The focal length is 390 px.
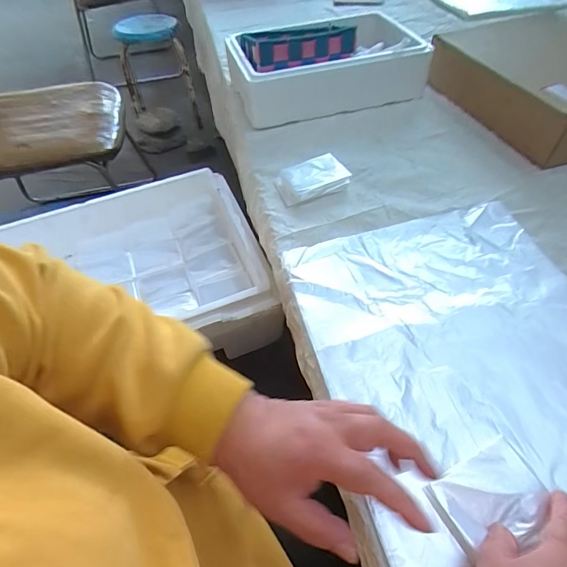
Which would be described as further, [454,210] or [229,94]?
[229,94]

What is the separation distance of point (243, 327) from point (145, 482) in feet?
1.003

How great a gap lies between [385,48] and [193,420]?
25.49 inches

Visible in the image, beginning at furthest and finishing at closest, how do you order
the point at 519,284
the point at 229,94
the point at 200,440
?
the point at 229,94, the point at 519,284, the point at 200,440

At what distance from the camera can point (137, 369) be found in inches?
11.36

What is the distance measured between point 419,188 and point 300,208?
0.169 m

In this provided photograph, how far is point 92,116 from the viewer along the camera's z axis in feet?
3.573

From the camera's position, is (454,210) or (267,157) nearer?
(454,210)

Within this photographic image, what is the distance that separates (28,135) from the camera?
1.022 meters

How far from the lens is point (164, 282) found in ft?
2.077

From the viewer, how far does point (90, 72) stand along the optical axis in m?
2.111

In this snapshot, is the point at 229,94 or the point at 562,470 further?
the point at 229,94

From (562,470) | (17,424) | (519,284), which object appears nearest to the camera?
(17,424)

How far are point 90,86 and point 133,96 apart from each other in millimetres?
662

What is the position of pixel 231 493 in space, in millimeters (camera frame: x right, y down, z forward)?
(-46, 184, 344)

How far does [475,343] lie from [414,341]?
0.058 meters

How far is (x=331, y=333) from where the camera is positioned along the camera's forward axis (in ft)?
1.339

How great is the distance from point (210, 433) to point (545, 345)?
0.333 m

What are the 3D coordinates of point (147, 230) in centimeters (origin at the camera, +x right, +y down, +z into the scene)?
(-24.7, -9.7, 71.4)

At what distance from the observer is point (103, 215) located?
0.686 metres

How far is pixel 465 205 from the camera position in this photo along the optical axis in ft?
1.683

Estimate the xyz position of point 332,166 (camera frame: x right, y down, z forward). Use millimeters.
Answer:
(70, -166, 554)

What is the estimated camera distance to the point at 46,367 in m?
0.284
